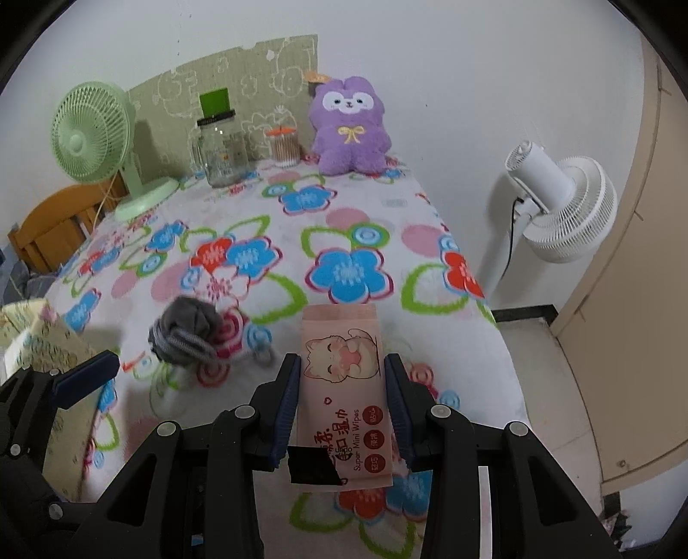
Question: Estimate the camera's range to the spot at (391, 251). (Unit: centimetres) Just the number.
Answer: 26.8

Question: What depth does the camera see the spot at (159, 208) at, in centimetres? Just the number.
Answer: 40.6

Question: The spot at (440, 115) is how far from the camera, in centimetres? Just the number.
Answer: 45.7

